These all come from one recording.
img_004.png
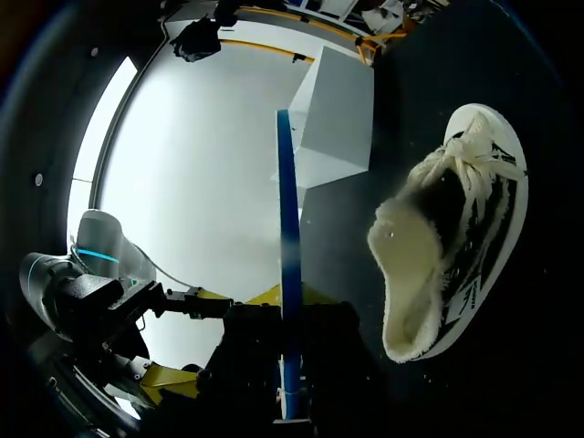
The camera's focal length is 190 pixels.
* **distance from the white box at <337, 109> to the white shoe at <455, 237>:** 32.8 centimetres
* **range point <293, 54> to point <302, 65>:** 73.0 centimetres
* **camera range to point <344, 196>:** 42.1 centimetres
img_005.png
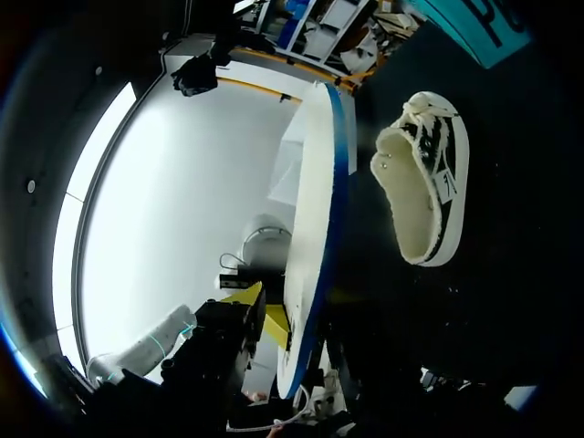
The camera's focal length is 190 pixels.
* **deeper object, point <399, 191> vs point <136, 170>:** Point <136, 170>
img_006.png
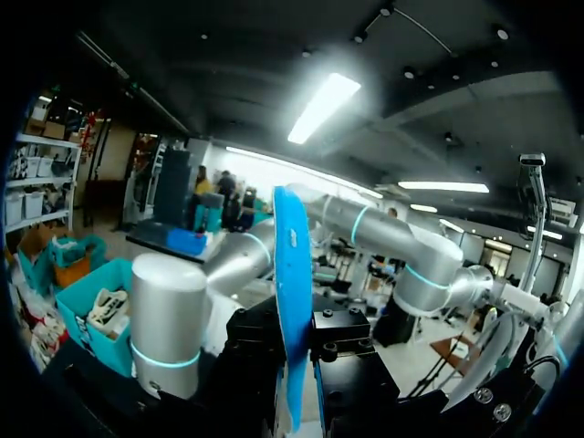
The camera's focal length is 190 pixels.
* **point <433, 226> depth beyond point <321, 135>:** 154.0 centimetres
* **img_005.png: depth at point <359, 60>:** 161.7 centimetres
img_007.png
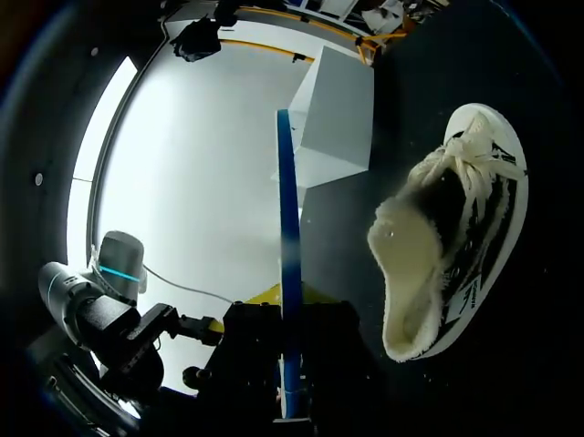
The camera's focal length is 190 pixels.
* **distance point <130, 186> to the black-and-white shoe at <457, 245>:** 198.4 centimetres
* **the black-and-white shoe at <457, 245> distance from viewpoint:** 7.6 centimetres
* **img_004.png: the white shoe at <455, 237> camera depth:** 7.7 centimetres
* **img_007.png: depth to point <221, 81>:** 140.5 centimetres
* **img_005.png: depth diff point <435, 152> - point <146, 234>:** -113.2 centimetres
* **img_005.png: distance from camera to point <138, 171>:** 132.9 centimetres
